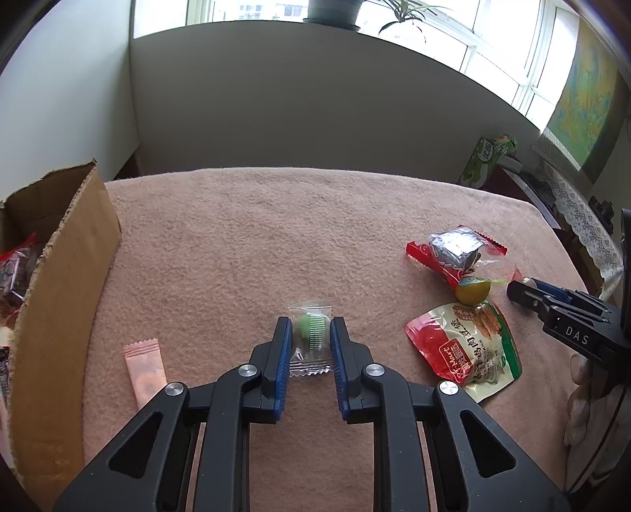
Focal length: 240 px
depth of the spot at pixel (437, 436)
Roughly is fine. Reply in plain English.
It's about 2 inches away.
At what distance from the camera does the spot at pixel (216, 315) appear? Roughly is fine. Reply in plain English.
I'd say 5 inches.
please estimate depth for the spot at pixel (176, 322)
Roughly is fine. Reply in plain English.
I'd say 5 inches.
